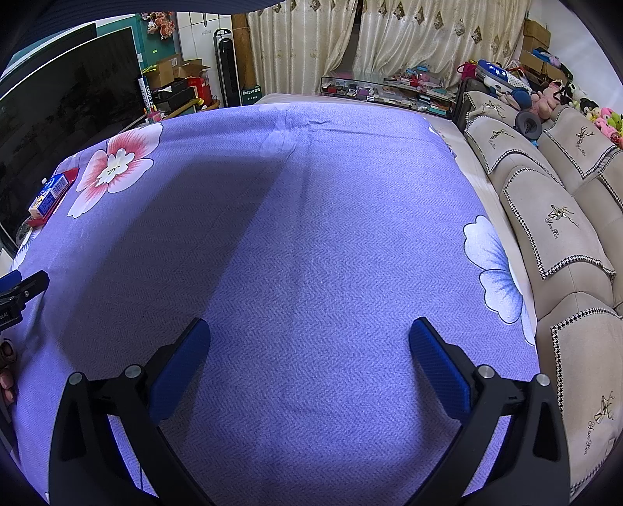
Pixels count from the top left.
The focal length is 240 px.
**the camera and point column 386, row 177 less than 33 cm apart? Return a boolean.**
true

**For this image, determine the depth of point column 226, row 255. (in cm) Number only.**
13.8

**How far back from the lens is point column 452, row 219? (in cm) Number only.**
15.2

**I want to know how far point column 226, row 255 is from point column 278, row 183. (in cm) Number only.**
7.1

